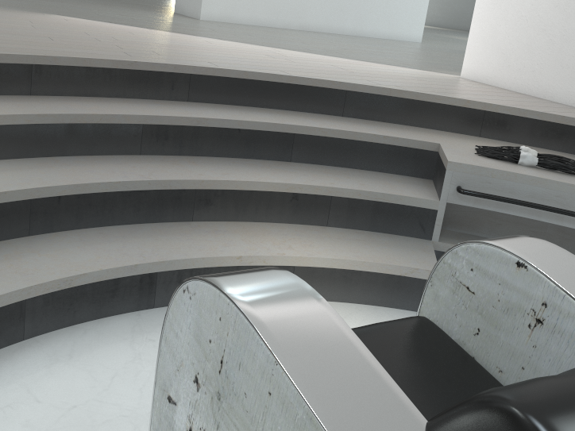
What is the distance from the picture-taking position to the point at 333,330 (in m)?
1.05

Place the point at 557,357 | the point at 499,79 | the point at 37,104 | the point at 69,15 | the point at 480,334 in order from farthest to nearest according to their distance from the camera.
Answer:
the point at 69,15
the point at 499,79
the point at 37,104
the point at 480,334
the point at 557,357

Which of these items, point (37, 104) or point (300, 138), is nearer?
point (37, 104)

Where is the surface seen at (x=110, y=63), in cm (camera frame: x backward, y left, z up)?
(-309, 79, 68)

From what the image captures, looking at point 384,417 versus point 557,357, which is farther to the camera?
point 557,357

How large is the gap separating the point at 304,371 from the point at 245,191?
1885 mm

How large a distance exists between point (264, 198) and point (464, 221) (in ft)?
2.98

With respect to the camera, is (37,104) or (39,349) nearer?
(39,349)

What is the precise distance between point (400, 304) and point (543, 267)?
1.30m

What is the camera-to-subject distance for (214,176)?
2790 mm

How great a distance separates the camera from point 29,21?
4.16 meters

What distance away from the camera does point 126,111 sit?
2.90m

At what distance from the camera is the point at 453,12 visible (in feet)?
46.8

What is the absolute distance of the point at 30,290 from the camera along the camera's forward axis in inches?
81.1

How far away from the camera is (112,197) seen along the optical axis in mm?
2561

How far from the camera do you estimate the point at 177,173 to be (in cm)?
276

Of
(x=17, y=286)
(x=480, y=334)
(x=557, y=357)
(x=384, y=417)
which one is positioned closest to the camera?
(x=384, y=417)

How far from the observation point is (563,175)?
2.91 m

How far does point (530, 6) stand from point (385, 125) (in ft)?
4.25

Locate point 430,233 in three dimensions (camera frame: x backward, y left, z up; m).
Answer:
(-2.96, -0.59, -0.07)

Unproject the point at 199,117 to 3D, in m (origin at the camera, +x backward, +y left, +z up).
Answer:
(-2.99, 0.38, 0.42)

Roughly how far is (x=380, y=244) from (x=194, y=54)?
1576 mm

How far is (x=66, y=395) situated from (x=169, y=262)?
62 centimetres
